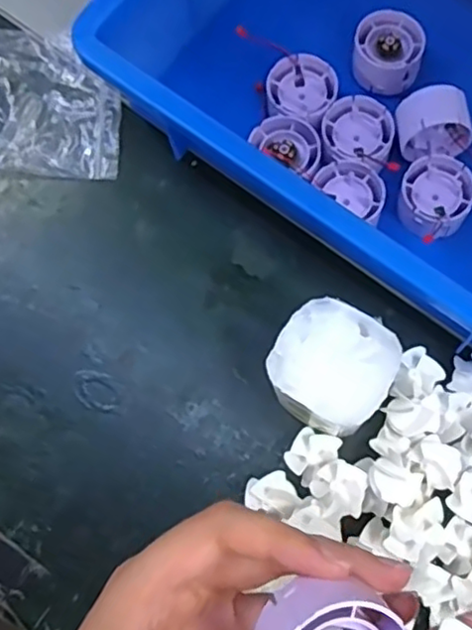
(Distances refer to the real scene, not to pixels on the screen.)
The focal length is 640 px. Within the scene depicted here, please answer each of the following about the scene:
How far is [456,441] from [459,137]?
0.654 ft

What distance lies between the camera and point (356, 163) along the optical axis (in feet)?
1.35

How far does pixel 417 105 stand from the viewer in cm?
40.6

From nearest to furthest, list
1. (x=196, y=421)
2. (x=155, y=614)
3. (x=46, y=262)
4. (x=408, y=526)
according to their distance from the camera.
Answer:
(x=155, y=614), (x=408, y=526), (x=196, y=421), (x=46, y=262)

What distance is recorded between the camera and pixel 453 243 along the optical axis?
16.15 inches

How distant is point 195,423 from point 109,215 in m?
0.15

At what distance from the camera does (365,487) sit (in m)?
0.35

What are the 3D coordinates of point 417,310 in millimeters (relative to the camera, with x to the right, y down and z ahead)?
(118, -3, 401)

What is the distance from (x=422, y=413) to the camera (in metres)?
0.35

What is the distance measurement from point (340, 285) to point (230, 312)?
0.245 feet

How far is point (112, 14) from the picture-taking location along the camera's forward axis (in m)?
0.41

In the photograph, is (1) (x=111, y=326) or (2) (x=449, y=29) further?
(2) (x=449, y=29)

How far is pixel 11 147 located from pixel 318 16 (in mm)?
241

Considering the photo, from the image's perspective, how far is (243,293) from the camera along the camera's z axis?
0.43 m

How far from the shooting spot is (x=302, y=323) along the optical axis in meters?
0.34

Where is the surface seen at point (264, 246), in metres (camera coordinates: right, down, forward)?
(0.021, -0.045, 0.436)

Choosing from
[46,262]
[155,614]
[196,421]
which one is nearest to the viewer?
[155,614]

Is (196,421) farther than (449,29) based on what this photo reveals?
No

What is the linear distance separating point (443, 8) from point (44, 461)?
0.44 m

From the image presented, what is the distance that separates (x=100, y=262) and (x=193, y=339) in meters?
0.08

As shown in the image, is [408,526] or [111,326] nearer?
[408,526]

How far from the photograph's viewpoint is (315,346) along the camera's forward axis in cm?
34.3

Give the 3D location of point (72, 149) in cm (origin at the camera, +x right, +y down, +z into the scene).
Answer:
(-10.9, -11.2, 47.1)
